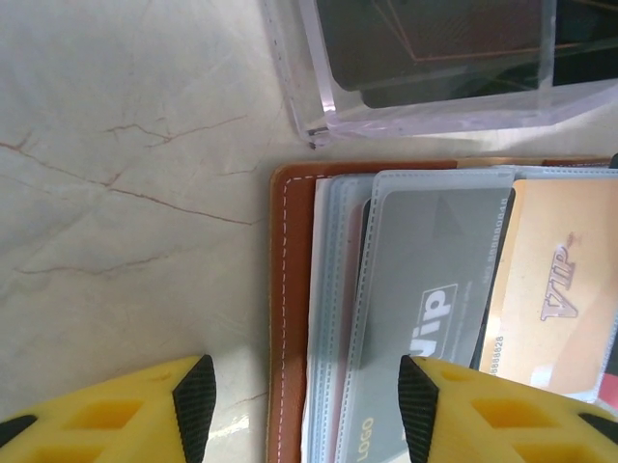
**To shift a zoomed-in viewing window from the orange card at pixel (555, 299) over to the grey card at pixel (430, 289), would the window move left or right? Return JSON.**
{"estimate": "left"}

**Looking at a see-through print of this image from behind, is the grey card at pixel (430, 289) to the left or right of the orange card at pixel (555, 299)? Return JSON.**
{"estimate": "right"}

